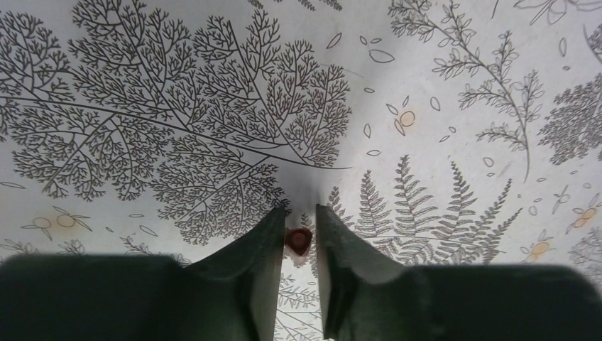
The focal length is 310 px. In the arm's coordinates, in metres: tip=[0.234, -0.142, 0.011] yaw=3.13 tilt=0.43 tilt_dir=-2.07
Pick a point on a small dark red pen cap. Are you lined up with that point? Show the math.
Small dark red pen cap: at (298, 239)
Spot straight below the gripper: (296, 209)
Error right in the picture ≈ -0.001 m
Error up in the picture ≈ -0.014 m
Picture right, in the arm's axes = (cos(yaw), sin(yaw)) = (cos(3.13), sin(3.13)) = (-1.000, 0.012)
Picture up, in the arm's axes = (-sin(yaw), cos(yaw)) = (-0.012, -1.000)
Move = error right × picture right + error up × picture up = -0.001 × (-1.000, 0.012) + (-0.014) × (-0.012, -1.000) = (0.001, 0.014) m
Goal = tip + move = (0.234, -0.142) + (0.001, 0.014) = (0.235, -0.128) m
Distance to move = √(0.001² + 0.014²) = 0.014 m
Lined up (within 0.02 m)? 0.014 < 0.02, so yes
